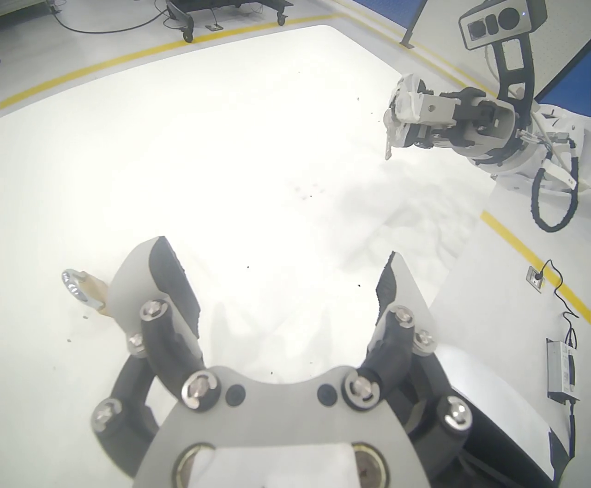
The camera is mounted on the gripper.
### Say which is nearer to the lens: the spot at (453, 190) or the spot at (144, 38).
the spot at (453, 190)

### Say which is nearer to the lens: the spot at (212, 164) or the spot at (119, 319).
the spot at (119, 319)

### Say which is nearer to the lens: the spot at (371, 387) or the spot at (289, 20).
the spot at (371, 387)

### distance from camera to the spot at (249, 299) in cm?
23.7cm

